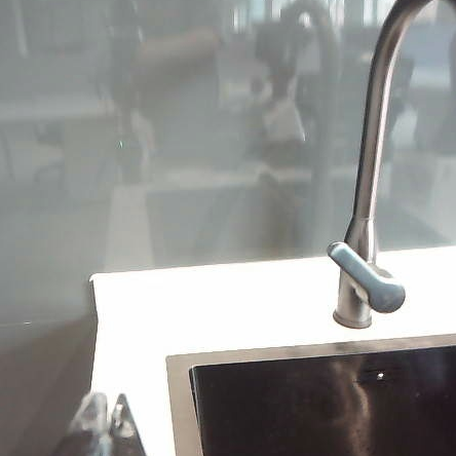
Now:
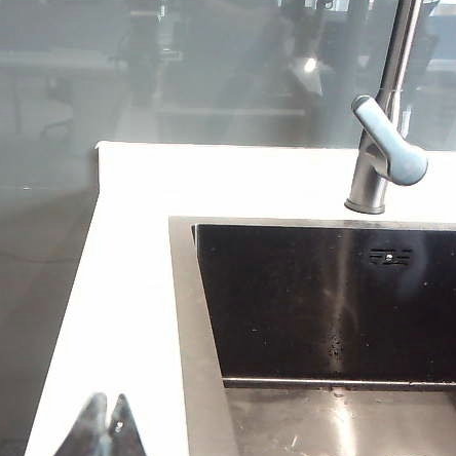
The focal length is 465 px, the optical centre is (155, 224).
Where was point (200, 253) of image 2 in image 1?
[198, 393]
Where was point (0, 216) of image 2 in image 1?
[4, 350]
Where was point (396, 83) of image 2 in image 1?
[369, 210]
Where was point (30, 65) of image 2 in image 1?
[21, 215]
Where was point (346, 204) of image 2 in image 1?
[334, 317]
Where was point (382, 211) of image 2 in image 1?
[370, 323]
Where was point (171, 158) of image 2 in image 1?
[163, 283]
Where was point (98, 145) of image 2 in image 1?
[92, 278]
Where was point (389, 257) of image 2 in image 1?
[381, 375]
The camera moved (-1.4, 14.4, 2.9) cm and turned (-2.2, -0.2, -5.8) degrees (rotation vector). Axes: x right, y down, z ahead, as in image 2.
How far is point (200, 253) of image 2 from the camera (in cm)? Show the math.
Match in image 1: (198, 393)
Lens distortion: small
Without the rotation = (198, 393) rotated by (2.2, 0.2, 5.8) degrees = (183, 377)
Parallax in y = 377 − 253 = 124 px
Pixels from centre = 377 − 224 = 153 px
Depth = (focal length × move down − pixels from centre × move ahead) / parallax = (465 × 14.4 − 153 × 2.9) / 124 = (6696 − 443.7) / 124 = 6252.3 / 124 = 50.4 cm
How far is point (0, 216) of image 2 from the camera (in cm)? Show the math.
Match in image 1: (4, 350)
Lens distortion: small
Without the rotation = (4, 350) rotated by (2.2, 0.2, 5.8) degrees = (-4, 315)
Parallax in y = 315 − 216 = 99 px
Pixels from centre = 315 − 224 = 91 px
Depth = (focal length × move down − pixels from centre × move ahead) / parallax = (465 × 14.4 − 91 × 2.9) / 99 = (6696 − 263.9) / 99 = 6432.1 / 99 = 65.0 cm
